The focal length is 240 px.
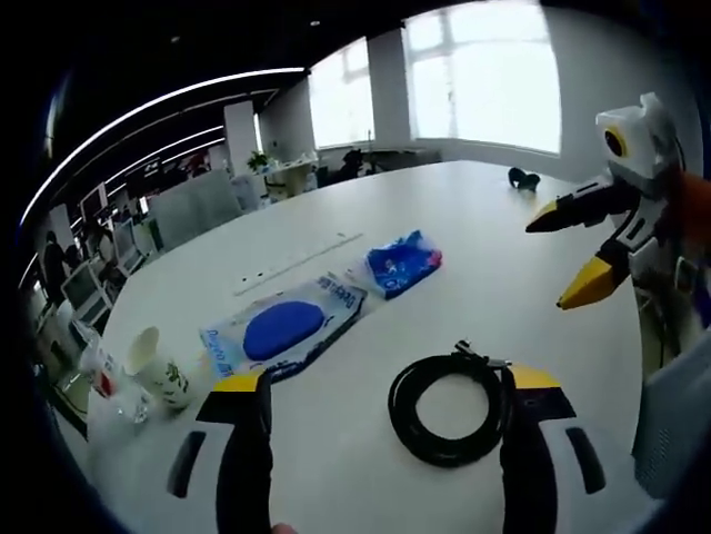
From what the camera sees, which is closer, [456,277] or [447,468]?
[447,468]

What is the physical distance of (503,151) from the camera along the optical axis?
5.918 ft

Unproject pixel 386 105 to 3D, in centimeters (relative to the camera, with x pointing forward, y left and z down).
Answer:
(244.8, -9.7, -216.3)

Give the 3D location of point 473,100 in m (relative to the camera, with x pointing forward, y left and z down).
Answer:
(1.769, -0.970, -1.766)

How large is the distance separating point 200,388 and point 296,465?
0.157 meters

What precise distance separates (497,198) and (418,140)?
2.176 m

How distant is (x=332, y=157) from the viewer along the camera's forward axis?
8.480 feet

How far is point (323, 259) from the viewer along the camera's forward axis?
0.428 metres

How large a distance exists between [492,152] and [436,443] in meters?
2.437

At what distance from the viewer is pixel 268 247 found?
20.10 inches

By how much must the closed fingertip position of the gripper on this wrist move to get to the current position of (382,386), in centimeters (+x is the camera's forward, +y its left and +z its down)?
(8.3, -0.7, 5.6)

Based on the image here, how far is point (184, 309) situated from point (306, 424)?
34.3cm

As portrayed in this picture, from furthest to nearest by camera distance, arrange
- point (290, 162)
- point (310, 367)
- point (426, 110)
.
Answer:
1. point (290, 162)
2. point (426, 110)
3. point (310, 367)

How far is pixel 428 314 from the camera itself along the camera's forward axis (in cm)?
28.6

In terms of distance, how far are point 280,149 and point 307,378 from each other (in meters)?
6.027

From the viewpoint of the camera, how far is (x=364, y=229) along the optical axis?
0.534 metres

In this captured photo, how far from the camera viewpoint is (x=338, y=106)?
10.103ft

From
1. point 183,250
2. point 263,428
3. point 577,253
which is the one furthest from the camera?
point 183,250

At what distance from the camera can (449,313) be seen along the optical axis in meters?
0.284

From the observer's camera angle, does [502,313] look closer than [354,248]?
Yes

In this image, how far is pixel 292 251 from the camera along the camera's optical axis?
47.2 centimetres

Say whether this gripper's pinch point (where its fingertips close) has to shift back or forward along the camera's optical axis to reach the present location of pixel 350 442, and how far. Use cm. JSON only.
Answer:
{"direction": "forward", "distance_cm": 3.6}

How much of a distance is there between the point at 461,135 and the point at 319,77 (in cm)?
297.1

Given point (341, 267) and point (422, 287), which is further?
point (341, 267)

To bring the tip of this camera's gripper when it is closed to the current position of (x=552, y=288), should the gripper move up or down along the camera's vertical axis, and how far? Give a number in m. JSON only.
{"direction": "up", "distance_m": 0.028}

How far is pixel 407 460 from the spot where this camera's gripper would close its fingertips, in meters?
0.101

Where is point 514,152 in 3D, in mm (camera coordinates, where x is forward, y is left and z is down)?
(1725, -1280, -1139)
